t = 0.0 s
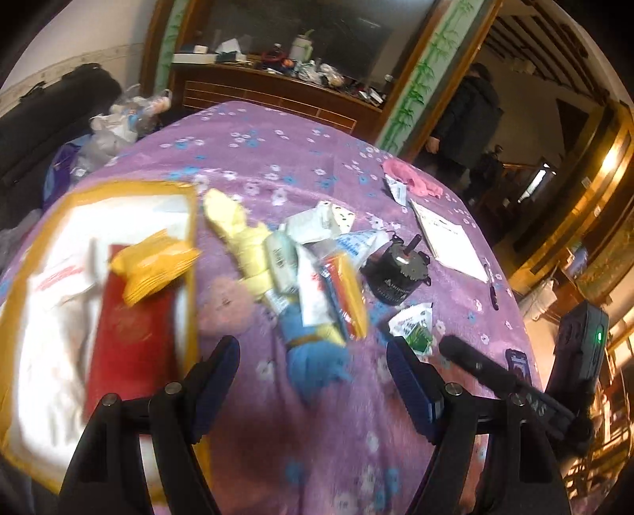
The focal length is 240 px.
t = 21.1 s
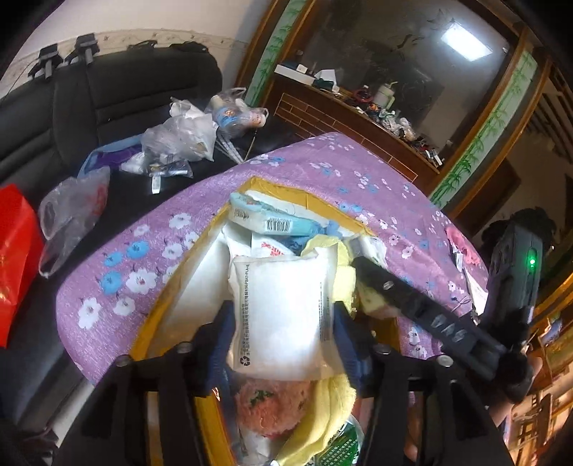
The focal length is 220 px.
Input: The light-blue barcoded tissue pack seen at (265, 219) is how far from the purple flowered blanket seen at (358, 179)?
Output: Around 404 mm
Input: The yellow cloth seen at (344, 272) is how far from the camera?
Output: Around 150 mm
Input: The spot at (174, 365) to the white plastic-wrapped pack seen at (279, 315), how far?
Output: Around 66 mm
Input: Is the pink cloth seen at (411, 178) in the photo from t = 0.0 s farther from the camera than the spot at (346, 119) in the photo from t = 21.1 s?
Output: No
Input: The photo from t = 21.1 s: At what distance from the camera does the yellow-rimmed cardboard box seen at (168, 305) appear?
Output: Around 135 mm
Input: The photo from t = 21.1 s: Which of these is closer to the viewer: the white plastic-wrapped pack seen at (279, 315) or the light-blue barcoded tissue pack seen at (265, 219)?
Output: The white plastic-wrapped pack
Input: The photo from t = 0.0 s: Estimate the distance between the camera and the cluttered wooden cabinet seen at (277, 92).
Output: Around 971 mm
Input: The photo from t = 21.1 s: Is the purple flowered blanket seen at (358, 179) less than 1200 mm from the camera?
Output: Yes
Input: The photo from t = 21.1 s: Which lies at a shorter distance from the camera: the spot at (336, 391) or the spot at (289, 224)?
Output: The spot at (336, 391)
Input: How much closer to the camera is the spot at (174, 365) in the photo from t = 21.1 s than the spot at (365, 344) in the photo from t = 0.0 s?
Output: 177 mm
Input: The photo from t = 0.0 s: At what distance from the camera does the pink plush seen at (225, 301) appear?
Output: Around 191 mm
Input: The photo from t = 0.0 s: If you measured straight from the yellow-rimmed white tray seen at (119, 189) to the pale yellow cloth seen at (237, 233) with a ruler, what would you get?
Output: Around 167 mm
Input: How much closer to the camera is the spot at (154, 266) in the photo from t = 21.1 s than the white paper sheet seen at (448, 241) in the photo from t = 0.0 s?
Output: 294 mm
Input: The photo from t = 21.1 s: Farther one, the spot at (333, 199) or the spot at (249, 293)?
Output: The spot at (333, 199)
